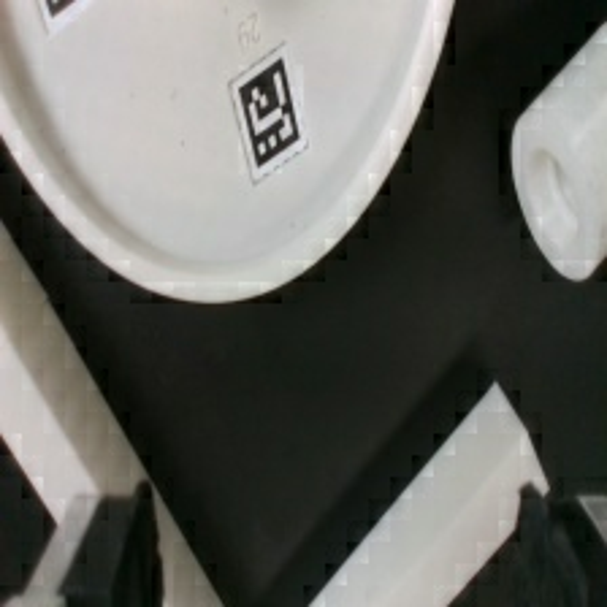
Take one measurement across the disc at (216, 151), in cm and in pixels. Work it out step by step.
True size: about 15.4 cm
Opposite edges: (12, 151), (399, 151)
Size in the image = 399 - 12 = 387 px
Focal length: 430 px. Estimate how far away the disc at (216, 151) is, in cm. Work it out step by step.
Distance from the camera = focal length * true size / size in the image = 430 * 15.4 / 387 = 17.1 cm
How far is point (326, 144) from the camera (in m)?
0.183
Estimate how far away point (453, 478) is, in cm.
19.8
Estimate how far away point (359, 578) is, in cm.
21.2
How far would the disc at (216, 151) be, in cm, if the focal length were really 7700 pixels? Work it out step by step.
Distance from the camera = focal length * true size / size in the image = 7700 * 15.4 / 387 = 306.4 cm
